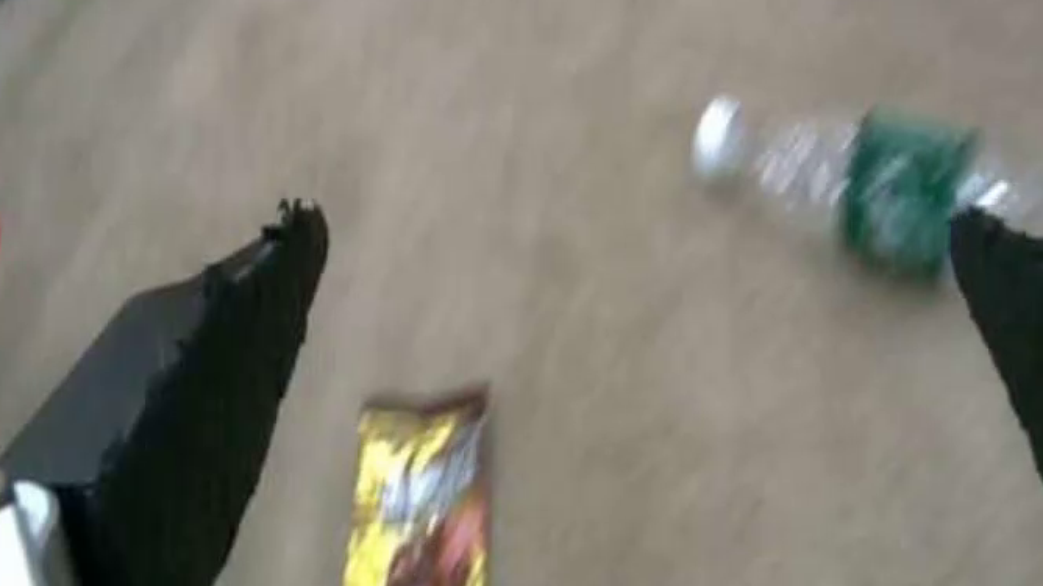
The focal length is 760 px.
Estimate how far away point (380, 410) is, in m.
0.43
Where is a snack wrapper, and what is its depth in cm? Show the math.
Location: (417, 566)
Endpoints: (345, 553), (487, 561)
Apparent size = √((487 - 345)² + (561 - 553)²) = 142 px
Physical size ≈ 7.6 cm
Depth = focal length × physical size / apparent size = 760 × 7.6 / 142 = 40.7 cm
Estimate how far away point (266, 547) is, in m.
0.41
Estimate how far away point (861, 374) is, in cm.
38.9
